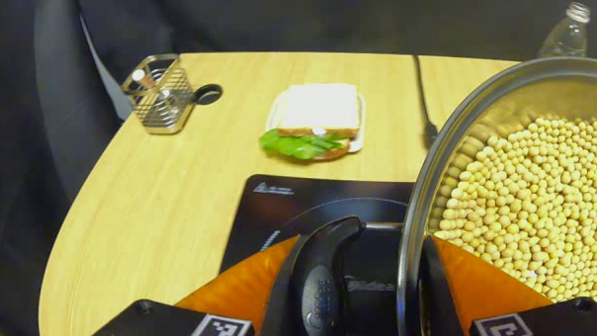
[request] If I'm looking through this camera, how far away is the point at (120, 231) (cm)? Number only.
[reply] 36.3
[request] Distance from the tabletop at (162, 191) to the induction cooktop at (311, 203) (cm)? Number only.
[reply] 20.9
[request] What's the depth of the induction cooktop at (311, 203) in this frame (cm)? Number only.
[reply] 33.4
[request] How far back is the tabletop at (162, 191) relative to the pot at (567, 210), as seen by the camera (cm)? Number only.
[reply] 25.0
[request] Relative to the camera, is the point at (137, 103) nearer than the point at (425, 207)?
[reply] No
